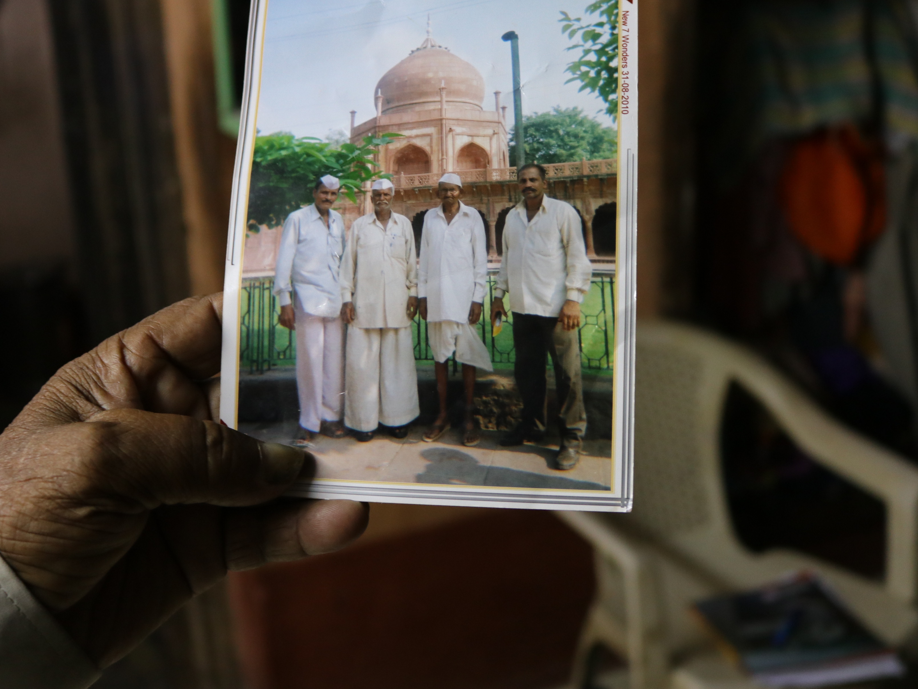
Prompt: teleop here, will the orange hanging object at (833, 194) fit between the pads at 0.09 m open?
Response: No

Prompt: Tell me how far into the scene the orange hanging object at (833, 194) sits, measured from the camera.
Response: 1.96 m

